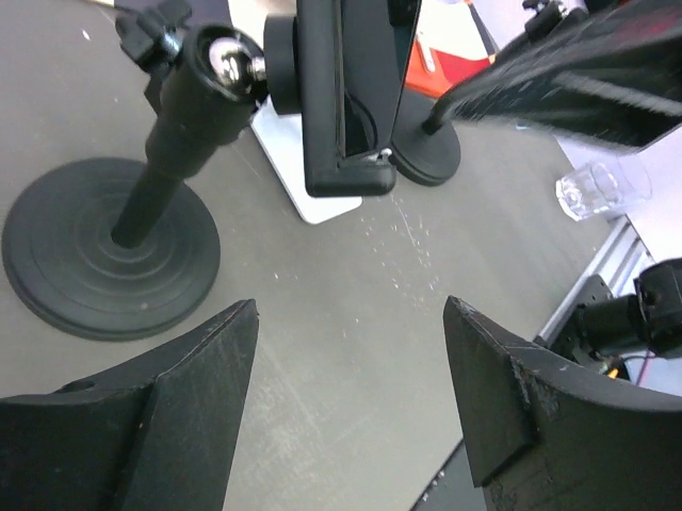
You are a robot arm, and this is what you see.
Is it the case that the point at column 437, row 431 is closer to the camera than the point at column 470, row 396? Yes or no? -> No.
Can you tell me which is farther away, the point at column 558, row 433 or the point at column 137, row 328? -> point at column 137, row 328
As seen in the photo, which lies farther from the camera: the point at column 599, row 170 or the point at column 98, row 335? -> point at column 599, row 170
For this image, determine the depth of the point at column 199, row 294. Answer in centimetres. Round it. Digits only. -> 25
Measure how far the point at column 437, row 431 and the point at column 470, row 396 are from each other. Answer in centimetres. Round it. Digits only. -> 24
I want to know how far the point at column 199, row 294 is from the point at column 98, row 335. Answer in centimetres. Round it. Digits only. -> 6
